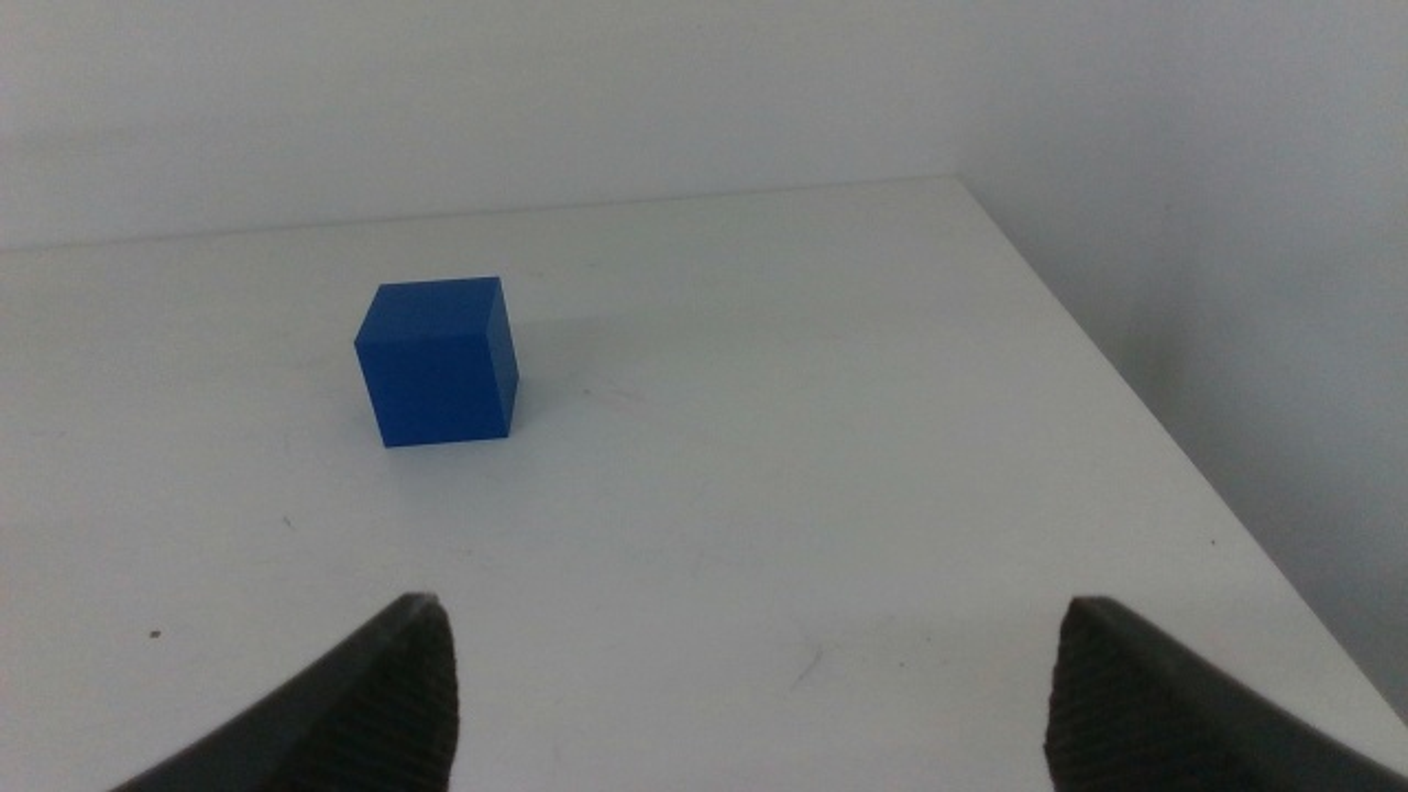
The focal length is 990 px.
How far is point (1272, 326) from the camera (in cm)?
54.5
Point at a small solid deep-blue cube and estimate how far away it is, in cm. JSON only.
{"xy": [432, 344], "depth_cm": 38.6}
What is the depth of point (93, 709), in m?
0.303
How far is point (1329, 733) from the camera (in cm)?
27.0
